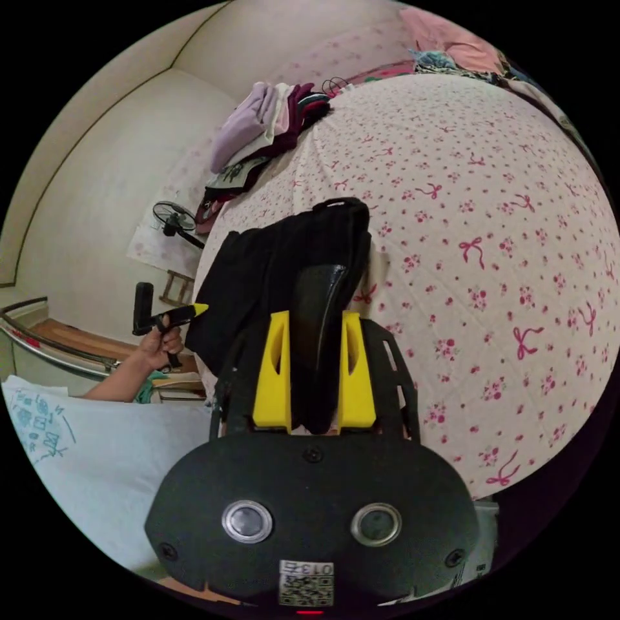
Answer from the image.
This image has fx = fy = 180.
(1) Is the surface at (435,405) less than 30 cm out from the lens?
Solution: Yep.
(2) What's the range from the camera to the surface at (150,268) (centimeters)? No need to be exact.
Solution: It's about 130 cm away.
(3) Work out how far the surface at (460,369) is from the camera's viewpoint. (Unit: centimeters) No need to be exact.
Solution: Looks like 11 cm.
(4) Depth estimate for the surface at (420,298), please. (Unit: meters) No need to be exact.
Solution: Approximately 0.14 m.
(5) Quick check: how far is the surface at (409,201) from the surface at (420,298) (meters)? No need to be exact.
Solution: About 0.12 m apart.
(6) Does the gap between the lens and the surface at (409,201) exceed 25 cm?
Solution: Nope.
